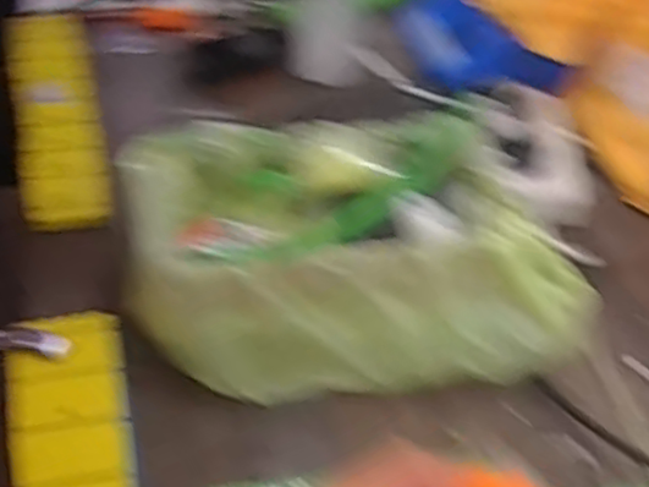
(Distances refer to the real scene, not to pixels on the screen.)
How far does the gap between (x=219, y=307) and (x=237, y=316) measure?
14mm

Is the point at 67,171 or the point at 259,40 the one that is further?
the point at 259,40

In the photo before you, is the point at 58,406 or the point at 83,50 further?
the point at 83,50

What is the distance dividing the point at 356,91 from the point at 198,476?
1.611ft

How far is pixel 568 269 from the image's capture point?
1.835 feet

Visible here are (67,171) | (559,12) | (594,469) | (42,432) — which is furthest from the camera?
(559,12)

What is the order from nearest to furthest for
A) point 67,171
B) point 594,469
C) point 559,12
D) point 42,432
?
point 42,432
point 594,469
point 67,171
point 559,12

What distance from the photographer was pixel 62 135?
74.8cm

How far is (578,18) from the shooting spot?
819 millimetres

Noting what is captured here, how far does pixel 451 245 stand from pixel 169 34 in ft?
1.74

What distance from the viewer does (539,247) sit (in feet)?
1.82

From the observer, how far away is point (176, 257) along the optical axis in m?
0.53

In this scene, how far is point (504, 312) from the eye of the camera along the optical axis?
1.837 ft

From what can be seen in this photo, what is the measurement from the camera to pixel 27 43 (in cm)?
83.8

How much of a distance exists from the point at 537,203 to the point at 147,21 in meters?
0.51

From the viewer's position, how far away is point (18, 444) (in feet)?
1.61

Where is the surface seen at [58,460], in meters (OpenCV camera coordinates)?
(-0.164, 0.134, 0.485)

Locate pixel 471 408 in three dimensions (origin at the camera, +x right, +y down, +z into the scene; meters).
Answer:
(0.101, 0.114, 0.567)

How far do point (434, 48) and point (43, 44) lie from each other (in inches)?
16.52

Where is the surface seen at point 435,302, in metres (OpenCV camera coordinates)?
(0.075, 0.040, 0.556)

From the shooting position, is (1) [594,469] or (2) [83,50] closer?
(1) [594,469]

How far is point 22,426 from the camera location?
0.50 meters

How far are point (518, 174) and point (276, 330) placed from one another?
29.5 centimetres
